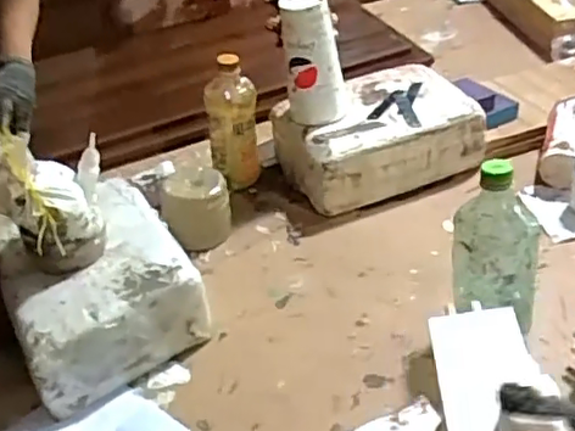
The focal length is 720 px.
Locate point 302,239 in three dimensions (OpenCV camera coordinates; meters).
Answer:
(0.021, 0.033, 0.983)

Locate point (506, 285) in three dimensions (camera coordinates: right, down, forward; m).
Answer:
(0.218, 0.070, 0.722)

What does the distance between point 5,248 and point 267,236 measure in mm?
344

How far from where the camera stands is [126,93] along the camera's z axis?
1.357 m

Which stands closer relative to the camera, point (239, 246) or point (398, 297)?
point (398, 297)

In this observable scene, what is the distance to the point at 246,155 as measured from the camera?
1.078m

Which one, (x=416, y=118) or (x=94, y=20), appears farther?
(x=94, y=20)

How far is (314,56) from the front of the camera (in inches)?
39.39

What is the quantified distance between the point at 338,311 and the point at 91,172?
330 mm

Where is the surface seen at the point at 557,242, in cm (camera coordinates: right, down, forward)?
(34.6, 3.5, 92.8)

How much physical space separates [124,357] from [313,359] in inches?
7.98

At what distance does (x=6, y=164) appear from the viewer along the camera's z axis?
2.392 feet

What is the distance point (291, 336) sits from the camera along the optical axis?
0.827 metres

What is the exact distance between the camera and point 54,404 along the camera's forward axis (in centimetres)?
73.2

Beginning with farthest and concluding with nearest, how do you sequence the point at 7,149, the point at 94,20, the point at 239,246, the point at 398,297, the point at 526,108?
1. the point at 94,20
2. the point at 526,108
3. the point at 239,246
4. the point at 398,297
5. the point at 7,149

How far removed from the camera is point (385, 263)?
0.928 metres

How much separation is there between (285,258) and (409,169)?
0.230 metres

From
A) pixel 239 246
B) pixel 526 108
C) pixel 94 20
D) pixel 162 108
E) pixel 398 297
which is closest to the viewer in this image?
pixel 398 297

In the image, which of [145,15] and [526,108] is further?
[145,15]

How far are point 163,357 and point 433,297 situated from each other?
0.328 metres

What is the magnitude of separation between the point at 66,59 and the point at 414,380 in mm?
1129

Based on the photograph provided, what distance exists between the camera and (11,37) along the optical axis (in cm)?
141.6

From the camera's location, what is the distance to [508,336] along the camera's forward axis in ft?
1.759
